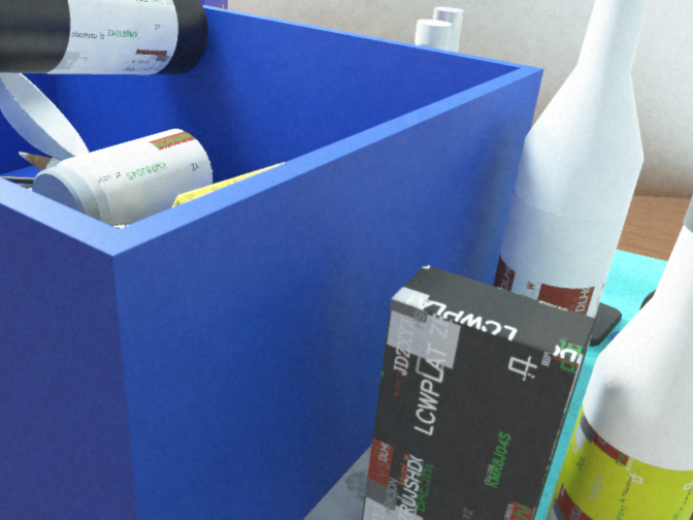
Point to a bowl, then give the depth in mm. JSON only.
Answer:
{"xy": [39, 114], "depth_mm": 606}

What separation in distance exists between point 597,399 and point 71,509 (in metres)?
0.236

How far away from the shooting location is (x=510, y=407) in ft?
0.922

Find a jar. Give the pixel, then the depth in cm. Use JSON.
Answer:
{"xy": [129, 177], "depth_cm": 47.1}

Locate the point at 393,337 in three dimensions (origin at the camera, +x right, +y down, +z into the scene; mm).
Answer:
(21, 35, 297)

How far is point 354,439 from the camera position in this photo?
41.3 cm

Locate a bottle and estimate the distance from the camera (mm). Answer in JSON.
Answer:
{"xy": [670, 371], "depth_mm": 275}

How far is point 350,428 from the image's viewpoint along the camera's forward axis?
0.401m

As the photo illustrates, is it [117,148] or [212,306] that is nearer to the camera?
[212,306]

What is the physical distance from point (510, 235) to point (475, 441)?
0.672ft

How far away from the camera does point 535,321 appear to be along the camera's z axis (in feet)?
0.923

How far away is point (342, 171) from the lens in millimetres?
293

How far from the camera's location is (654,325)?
0.921 ft

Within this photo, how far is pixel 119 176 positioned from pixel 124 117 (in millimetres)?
329

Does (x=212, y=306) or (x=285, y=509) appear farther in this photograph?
(x=285, y=509)

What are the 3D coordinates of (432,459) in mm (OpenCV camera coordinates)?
(41, 95, 314)

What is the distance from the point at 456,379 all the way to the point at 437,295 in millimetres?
37

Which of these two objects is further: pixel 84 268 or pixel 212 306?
pixel 212 306

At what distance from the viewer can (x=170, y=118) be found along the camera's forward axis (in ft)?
2.360

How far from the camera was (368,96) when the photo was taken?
57.4cm
